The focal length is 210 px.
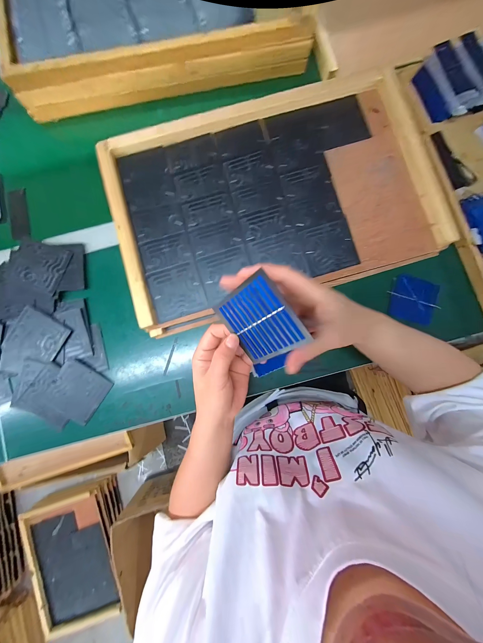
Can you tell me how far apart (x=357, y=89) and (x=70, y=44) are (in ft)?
1.545

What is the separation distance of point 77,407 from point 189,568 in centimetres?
26.6

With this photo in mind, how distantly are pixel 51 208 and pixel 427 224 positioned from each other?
0.612 meters

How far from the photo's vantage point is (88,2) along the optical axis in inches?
13.93

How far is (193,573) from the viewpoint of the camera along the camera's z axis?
0.729 feet

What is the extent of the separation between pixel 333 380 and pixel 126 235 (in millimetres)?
531

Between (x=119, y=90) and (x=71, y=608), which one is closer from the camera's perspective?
(x=119, y=90)

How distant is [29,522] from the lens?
0.838 meters

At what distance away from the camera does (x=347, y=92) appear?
0.350 meters

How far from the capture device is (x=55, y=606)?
2.740 ft

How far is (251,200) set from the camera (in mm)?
337

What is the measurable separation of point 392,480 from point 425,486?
2.6 centimetres

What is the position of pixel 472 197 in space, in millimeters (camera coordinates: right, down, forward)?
(355, -192, 333)

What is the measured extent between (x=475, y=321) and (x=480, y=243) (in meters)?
0.122

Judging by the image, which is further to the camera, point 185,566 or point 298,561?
point 185,566

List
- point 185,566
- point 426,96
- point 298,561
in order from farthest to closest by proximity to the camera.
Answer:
point 426,96 > point 185,566 > point 298,561

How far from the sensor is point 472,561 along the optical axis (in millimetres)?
150

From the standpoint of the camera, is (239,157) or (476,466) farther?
(239,157)

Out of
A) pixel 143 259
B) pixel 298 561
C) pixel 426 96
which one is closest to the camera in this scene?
pixel 298 561

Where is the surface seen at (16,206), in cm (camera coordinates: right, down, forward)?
(-39.8, -20.4, 37.9)

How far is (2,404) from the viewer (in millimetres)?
343

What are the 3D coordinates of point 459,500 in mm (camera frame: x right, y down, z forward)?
(183, 150, 179)

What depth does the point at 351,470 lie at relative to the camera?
24.0 centimetres
